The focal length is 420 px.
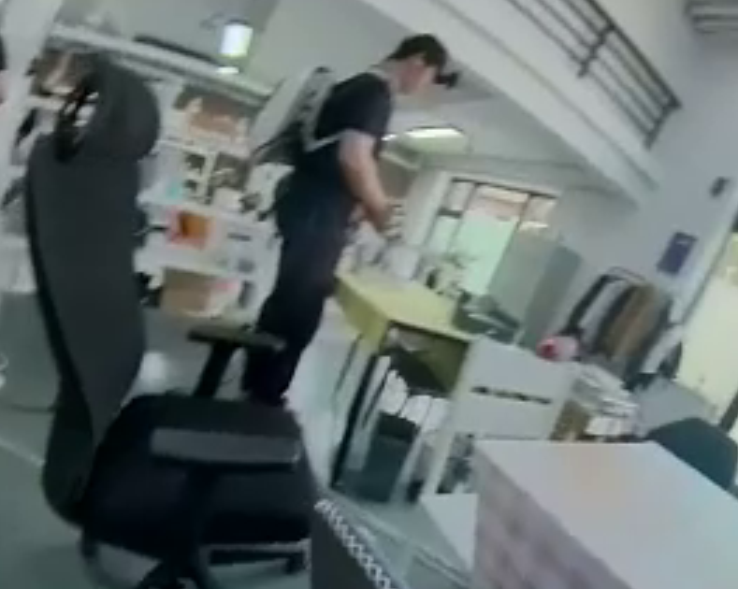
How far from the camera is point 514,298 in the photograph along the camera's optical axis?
5.142 meters

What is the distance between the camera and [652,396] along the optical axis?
3.229 meters

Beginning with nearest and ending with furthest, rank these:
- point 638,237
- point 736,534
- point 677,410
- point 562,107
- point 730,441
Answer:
point 736,534 → point 730,441 → point 677,410 → point 562,107 → point 638,237

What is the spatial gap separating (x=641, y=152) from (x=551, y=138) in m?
1.065

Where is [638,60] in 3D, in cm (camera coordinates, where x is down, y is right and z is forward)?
(-272.0, 248.5, 396.1)

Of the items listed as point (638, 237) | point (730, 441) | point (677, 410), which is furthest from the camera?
point (638, 237)

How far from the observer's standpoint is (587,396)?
117.10 inches

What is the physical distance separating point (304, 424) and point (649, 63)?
4818 mm

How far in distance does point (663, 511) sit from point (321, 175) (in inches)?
66.01

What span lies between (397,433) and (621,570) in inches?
53.27

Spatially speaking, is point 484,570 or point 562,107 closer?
point 484,570

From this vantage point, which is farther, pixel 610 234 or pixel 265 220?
pixel 610 234

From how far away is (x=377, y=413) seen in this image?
1.779m

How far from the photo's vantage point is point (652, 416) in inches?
123.57

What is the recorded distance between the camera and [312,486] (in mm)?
966

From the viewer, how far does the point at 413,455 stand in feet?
5.648

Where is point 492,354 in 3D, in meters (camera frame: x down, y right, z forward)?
(0.139, 0.291, 1.019)

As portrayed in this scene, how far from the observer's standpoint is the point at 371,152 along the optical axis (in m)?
1.776

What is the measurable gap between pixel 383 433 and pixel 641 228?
4099 millimetres

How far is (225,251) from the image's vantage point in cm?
333.2

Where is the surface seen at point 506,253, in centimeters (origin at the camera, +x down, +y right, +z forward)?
(-59.4, 173.9, 562.3)

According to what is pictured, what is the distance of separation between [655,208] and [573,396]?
262.0 cm

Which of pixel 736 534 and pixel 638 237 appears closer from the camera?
pixel 736 534
